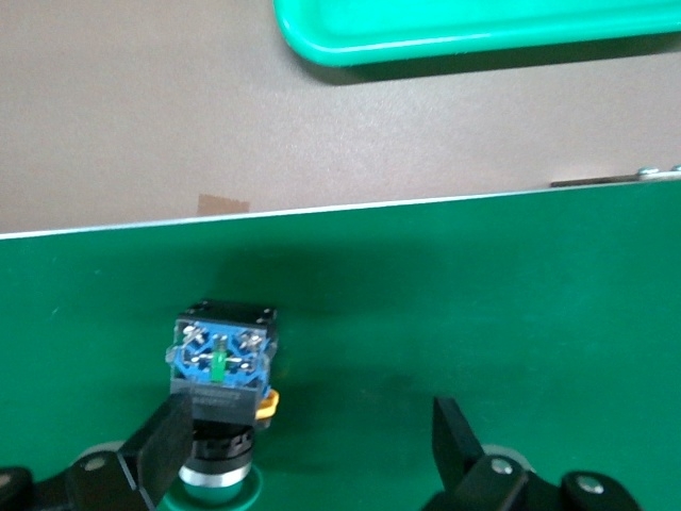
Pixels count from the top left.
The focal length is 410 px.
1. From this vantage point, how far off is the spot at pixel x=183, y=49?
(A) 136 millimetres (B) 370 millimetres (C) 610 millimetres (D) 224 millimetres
(D)
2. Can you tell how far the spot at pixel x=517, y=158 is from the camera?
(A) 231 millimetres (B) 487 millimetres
(A)
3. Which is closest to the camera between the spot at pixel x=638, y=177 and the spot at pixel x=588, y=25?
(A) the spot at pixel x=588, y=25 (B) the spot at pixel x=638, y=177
(B)
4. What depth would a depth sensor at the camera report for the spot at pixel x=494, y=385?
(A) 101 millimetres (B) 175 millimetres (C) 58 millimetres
(B)
